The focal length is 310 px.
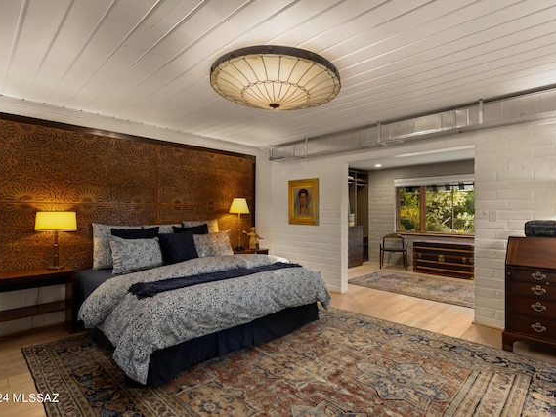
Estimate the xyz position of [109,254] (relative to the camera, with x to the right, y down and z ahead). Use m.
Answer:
(-1.89, 0.52, 3.55)

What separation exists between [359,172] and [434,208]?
6.15 ft

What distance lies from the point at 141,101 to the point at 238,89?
4.92ft

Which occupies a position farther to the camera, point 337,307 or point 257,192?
point 257,192

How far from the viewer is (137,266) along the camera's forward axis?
3336 mm

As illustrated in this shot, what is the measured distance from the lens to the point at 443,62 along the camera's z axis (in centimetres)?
238

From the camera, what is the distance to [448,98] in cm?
316

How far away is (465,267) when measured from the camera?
574cm

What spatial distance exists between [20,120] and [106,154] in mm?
862

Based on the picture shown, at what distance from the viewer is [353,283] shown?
5.45 meters

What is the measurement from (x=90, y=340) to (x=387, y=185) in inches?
255

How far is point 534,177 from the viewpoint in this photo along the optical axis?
3133 millimetres

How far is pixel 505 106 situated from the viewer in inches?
121

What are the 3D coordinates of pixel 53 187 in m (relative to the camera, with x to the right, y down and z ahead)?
(-2.51, -0.23, 3.54)

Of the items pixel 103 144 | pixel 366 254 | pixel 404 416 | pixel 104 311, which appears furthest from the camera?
pixel 366 254

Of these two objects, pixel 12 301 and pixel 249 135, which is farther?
pixel 249 135

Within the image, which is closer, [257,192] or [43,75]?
[43,75]

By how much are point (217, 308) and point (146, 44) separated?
2023 millimetres

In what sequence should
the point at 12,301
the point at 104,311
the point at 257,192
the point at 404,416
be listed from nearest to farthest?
the point at 404,416, the point at 104,311, the point at 12,301, the point at 257,192

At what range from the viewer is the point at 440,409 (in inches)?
77.7

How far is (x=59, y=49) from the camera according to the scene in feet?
7.50

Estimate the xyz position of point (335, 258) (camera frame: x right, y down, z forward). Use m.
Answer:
(0.92, 0.80, 4.95)

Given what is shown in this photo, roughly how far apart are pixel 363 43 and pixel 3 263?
3.95m
